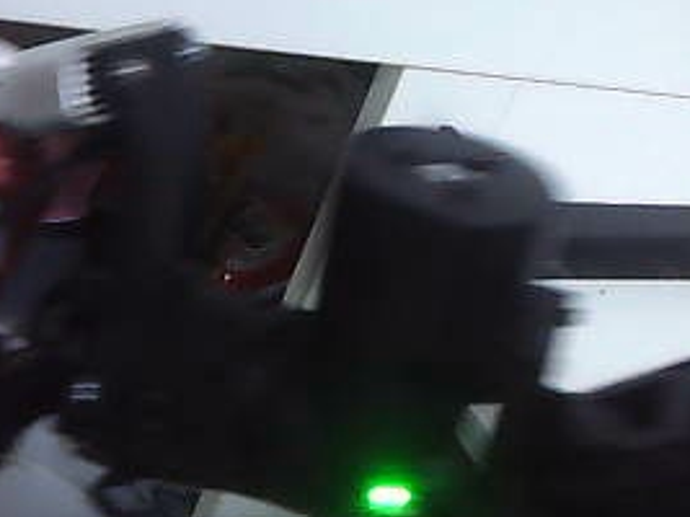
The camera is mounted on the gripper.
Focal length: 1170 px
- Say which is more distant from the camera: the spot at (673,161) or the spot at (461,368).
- the spot at (673,161)
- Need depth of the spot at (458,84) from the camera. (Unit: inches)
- approximately 20.8 inches
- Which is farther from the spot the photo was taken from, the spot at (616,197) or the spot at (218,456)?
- the spot at (616,197)
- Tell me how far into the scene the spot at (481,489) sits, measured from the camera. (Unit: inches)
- approximately 12.3 inches
